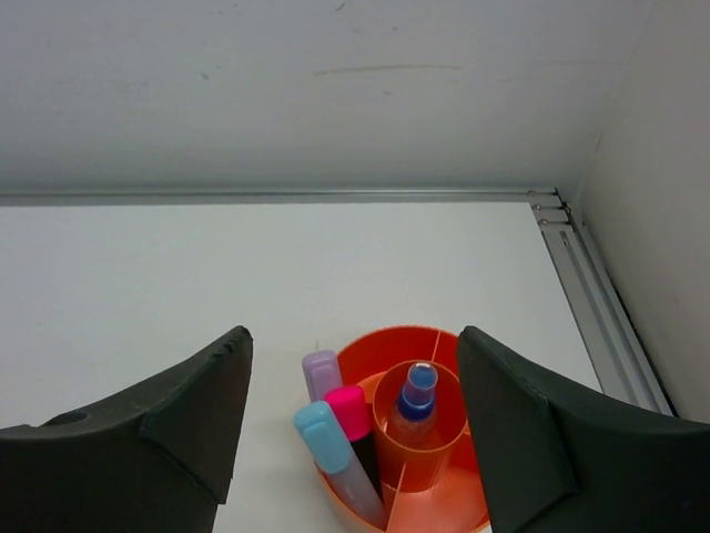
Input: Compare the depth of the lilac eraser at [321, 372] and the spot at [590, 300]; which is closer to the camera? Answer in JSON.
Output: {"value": "lilac eraser at [321, 372]"}
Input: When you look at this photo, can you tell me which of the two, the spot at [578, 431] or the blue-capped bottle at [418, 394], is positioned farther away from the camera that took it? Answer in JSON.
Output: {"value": "blue-capped bottle at [418, 394]"}
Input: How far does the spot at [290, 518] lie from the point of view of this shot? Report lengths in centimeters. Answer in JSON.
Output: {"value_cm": 33.9}
